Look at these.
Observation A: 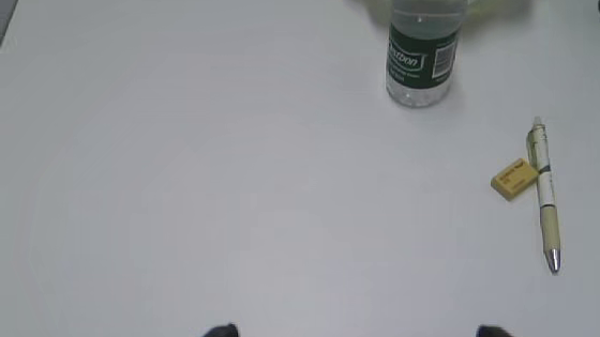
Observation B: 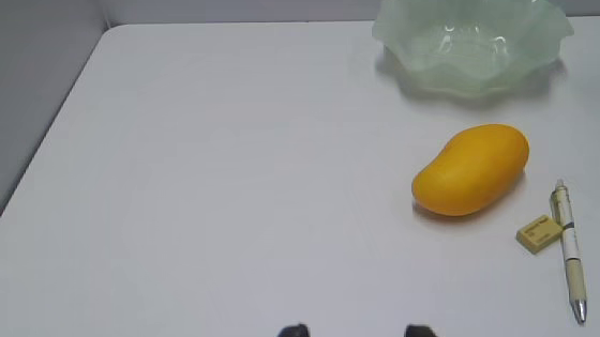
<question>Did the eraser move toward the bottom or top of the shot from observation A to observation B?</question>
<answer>Bottom</answer>
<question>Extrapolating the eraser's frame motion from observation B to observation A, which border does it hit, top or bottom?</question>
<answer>Top</answer>
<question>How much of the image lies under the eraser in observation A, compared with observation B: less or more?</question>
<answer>More</answer>
